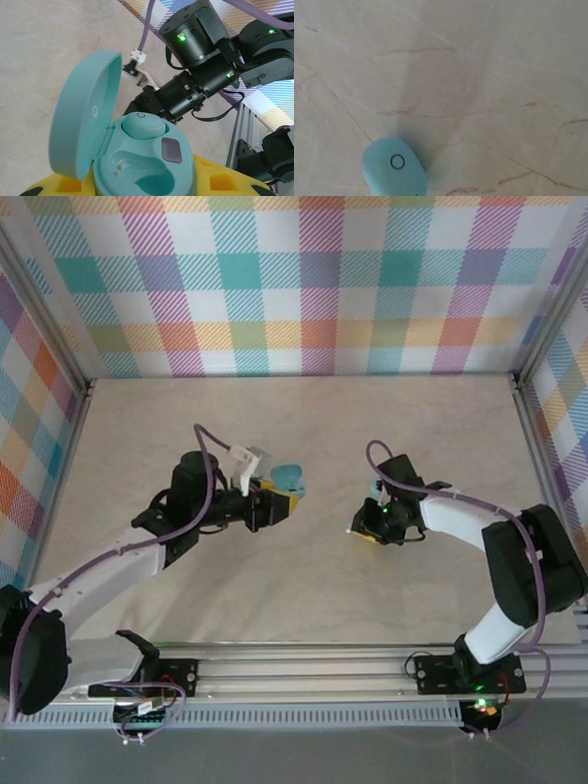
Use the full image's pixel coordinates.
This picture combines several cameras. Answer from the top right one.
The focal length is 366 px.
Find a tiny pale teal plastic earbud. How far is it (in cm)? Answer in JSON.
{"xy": [395, 174], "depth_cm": 10.0}
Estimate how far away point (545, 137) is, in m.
0.086
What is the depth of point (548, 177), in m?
0.089
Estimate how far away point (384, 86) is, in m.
0.104
